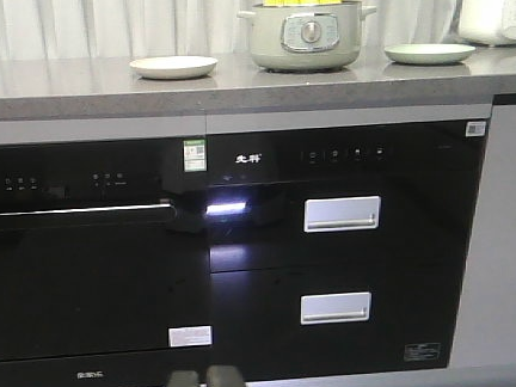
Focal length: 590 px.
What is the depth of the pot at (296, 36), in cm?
124.9
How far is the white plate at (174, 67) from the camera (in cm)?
124.5
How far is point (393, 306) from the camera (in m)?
1.388
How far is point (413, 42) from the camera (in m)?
1.728
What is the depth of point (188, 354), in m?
1.399
